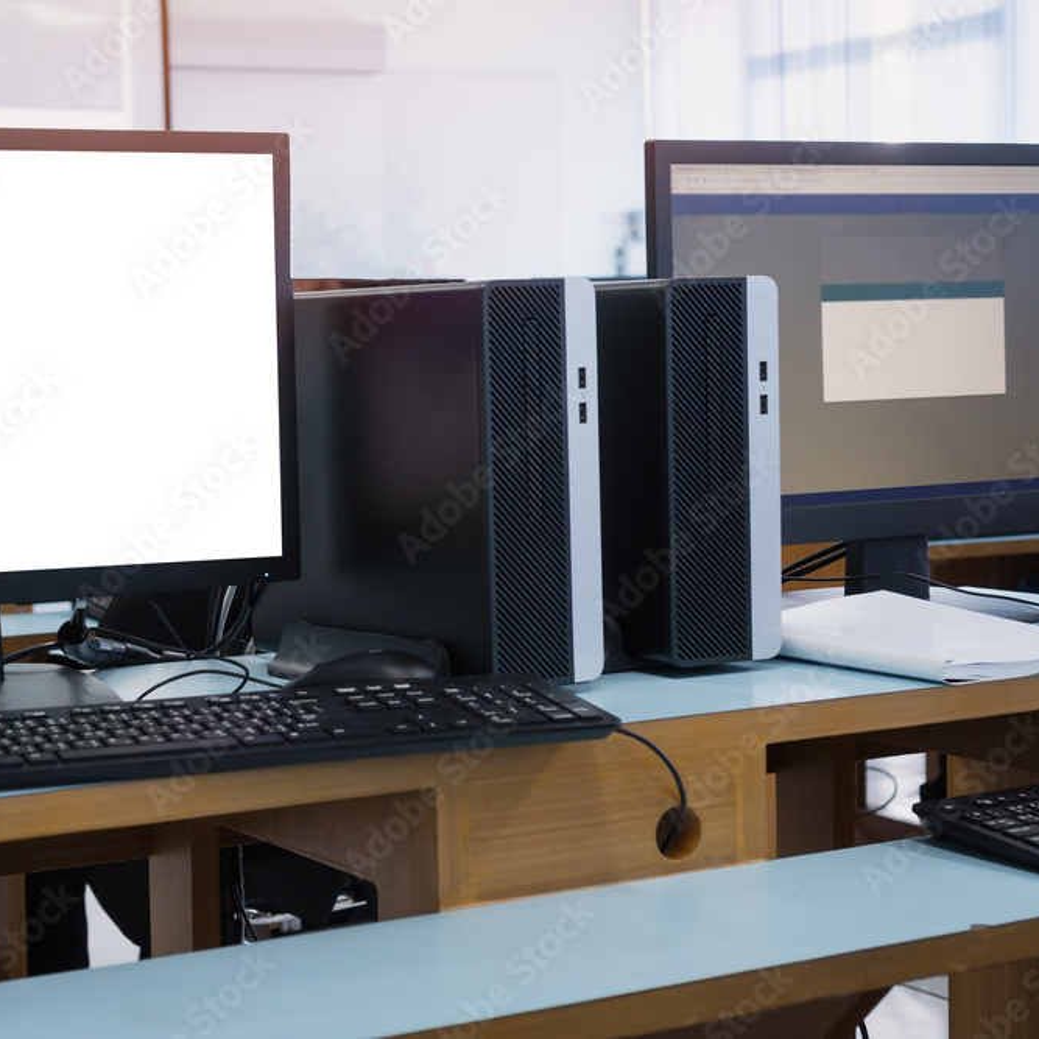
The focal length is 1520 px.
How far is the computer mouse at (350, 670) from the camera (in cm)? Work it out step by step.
Edges: (282, 686), (436, 673)
Actual span ≈ 10.9 cm
Span in the image = √((436 - 282)² + (686 - 673)²) = 155 px
Distance = focal length × actual span / span in the image = 1520 × 10.9 / 155 = 106.9 cm
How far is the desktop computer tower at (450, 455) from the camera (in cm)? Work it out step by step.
Edges: (453, 283), (453, 672)
Actual span ≈ 27.5 cm
Span in the image = 672 - 283 = 389 px
Distance = focal length × actual span / span in the image = 1520 × 27.5 / 389 = 107.5 cm
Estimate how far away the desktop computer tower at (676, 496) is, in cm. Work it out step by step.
Edges: (688, 276), (698, 666)
Actual span ≈ 29.2 cm
Span in the image = √((698 - 688)² + (666 - 276)²) = 390 px
Distance = focal length × actual span / span in the image = 1520 × 29.2 / 390 = 113.8 cm
